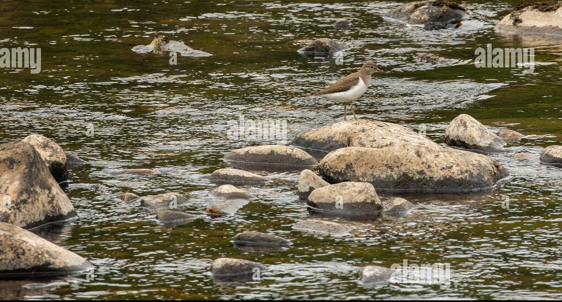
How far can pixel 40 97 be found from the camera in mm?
18745

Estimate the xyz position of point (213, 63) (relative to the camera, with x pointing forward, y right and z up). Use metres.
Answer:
(21.58, -1.47, 1.89)

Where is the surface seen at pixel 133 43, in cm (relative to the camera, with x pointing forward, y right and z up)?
(2383, -353, 257)

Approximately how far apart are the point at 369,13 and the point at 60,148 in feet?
50.8

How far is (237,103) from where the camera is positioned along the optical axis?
59.4ft

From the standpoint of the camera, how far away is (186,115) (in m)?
17.4

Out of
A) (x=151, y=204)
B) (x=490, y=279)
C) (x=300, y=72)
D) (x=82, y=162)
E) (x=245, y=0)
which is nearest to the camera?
(x=490, y=279)

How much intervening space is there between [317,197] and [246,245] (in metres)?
1.61

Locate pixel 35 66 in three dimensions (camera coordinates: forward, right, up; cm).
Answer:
(2156, -535, 185)

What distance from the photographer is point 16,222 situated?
11347 mm

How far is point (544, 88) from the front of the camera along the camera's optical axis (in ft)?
62.3

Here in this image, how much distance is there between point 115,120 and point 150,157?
2.61 meters

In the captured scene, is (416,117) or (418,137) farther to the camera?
(416,117)

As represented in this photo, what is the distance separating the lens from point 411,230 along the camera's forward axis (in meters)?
11.4

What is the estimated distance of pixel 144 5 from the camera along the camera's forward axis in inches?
1161

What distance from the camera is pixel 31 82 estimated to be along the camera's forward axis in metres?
20.0

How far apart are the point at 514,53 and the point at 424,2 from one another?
210 inches

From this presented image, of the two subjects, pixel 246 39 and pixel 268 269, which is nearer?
pixel 268 269

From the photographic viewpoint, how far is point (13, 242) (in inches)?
395

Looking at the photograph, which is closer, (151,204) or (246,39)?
(151,204)

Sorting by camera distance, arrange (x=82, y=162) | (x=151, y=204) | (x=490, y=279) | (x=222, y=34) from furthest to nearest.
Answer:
(x=222, y=34) > (x=82, y=162) > (x=151, y=204) > (x=490, y=279)

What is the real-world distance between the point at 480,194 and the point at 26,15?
18083 millimetres

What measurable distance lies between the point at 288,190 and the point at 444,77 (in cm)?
795
